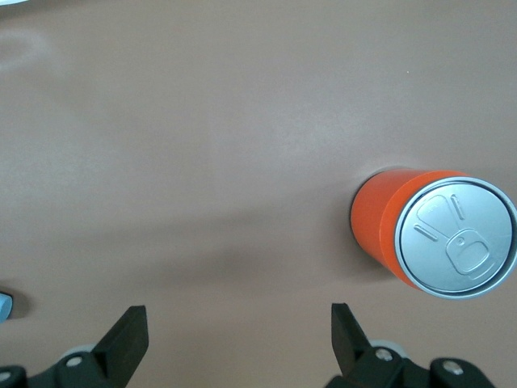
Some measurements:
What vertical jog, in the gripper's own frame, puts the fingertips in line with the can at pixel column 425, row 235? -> 2 cm down
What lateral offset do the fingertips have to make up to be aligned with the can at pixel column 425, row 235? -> 23 cm to the right
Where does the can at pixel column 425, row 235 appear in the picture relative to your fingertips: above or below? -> above
